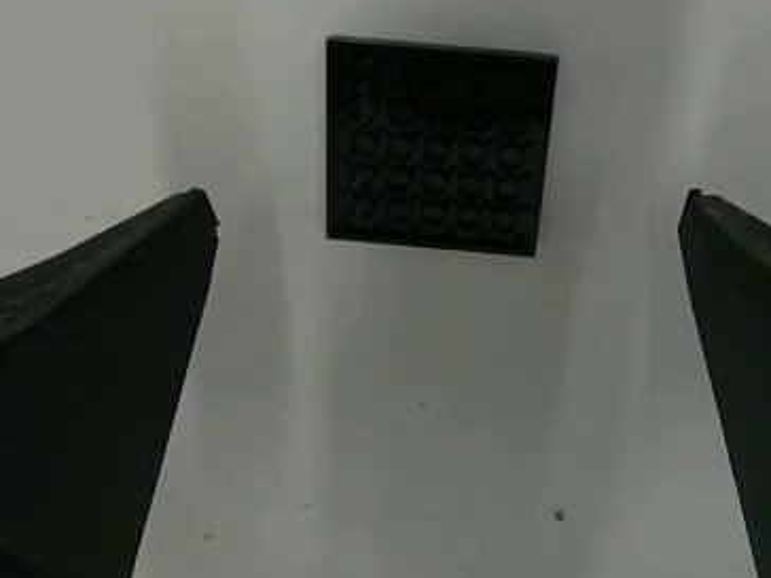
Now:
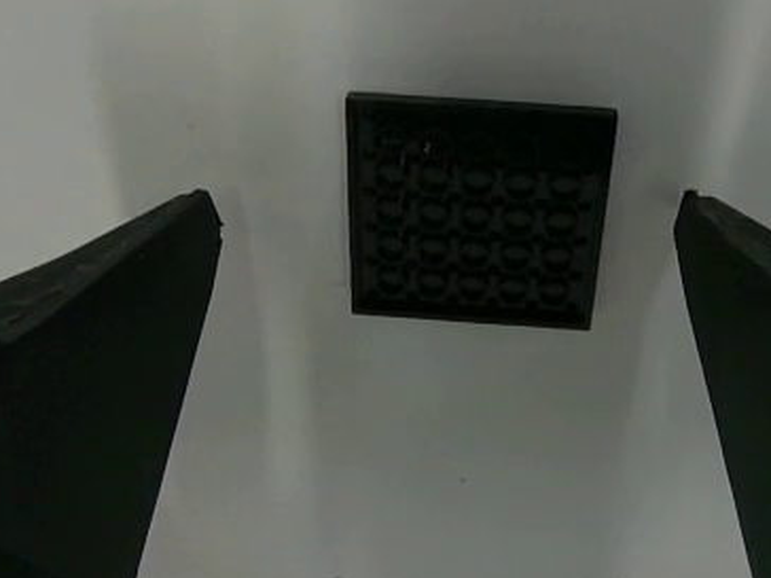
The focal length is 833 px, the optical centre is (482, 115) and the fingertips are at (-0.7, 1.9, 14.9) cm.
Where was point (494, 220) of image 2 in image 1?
[453, 153]
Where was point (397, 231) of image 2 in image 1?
[368, 163]
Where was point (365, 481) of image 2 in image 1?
[336, 405]
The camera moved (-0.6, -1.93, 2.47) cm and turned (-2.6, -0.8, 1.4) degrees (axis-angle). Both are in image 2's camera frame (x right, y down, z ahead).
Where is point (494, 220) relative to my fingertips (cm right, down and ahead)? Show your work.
Match in image 1: (453, 153)
Lens distortion: small
With the camera's turn undone = (453, 153) rotated by (2.6, 0.8, -1.4) degrees = (465, 116)
Shift in y = 116 - 220 = -104 px
Pixels from centre = 116 - 115 = 1 px
Depth = (focal length * move down - pixels from centre * move ahead) / shift = (833 * (-1.93) - 1 * 2.47) / (-104) = (-1607.69 - 2.47) / (-104) = -1610.16 / (-104) = 15.5 cm
Right of the camera = (x - centre x) * depth / focal length = (494 - 482) * 15.5 / 833 = 0.2 cm
Down from the camera = (y - centre y) * depth / focal length = (220 - 115) * 15.5 / 833 = 2.0 cm
Offset = (right, down, depth) - fingertips = (0.2, 2.0, 15.5) - (-0.7, 1.9, 14.9) = (0.9, 0.1, 0.6) cm
Between the fingers? yes
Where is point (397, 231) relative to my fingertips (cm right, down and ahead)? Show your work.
Match in image 1: (368, 163)
Lens distortion: small
With the camera's turn undone = (368, 163) rotated by (2.6, 0.8, -1.4) degrees = (381, 128)
Shift in y = 128 - 231 = -103 px
Pixels from centre = 128 - 115 = 13 px
Depth = (focal length * move down - pixels from centre * move ahead) / shift = (833 * (-1.93) - 13 * 2.47) / (-103) = (-1607.69 - 32.11) / (-103) = -1639.8 / (-103) = 15.9 cm
Right of the camera = (x - centre x) * depth / focal length = (397 - 482) * 15.9 / 833 = -1.6 cm
Down from the camera = (y - centre y) * depth / focal length = (231 - 115) * 15.9 / 833 = 2.2 cm
Offset = (right, down, depth) - fingertips = (-1.6, 2.2, 15.9) - (-0.7, 1.9, 14.9) = (-0.9, 0.3, 1.0) cm
Between the fingers? yes
